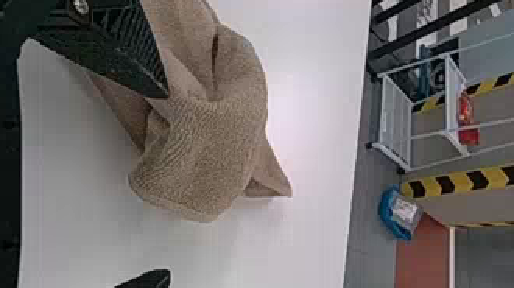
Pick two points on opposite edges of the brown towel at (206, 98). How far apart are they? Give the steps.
Physical size ~ 12.5 cm
Opposite edges: (123, 125), (264, 81)
Size in pixels = sqrt((264 - 123)**2 + (125 - 81)**2) = 148 px
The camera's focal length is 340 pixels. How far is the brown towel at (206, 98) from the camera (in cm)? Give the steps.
Depth = focal length * physical size / size in pixels = 340 * 12.5 / 148 = 28.7 cm
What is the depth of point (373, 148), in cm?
215.3
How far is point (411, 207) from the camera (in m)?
2.084
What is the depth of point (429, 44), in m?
2.947
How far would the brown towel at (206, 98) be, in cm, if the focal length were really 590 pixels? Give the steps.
Depth = focal length * physical size / size in pixels = 590 * 12.5 / 148 = 49.8 cm
